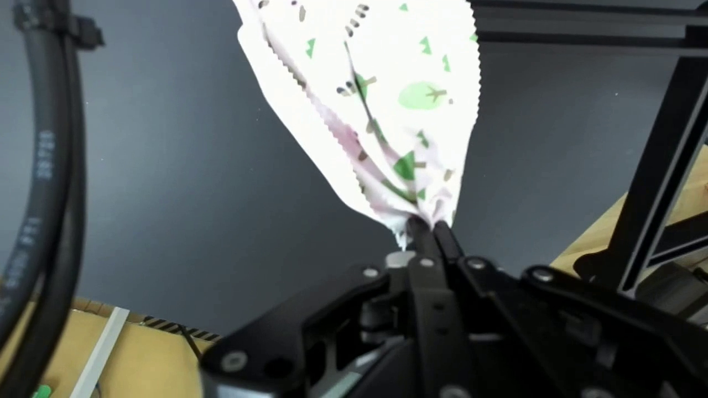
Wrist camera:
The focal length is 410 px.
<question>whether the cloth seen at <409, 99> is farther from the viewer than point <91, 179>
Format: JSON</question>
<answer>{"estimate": false}</answer>
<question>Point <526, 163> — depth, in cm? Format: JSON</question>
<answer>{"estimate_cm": 50.1}</answer>
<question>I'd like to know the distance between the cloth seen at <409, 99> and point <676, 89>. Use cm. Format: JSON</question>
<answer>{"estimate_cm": 21.4}</answer>
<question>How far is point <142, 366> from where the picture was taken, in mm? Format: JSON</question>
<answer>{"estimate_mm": 1208}</answer>
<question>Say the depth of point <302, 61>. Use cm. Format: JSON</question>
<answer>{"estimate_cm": 15.7}</answer>
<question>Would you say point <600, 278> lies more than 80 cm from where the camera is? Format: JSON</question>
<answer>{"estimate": false}</answer>
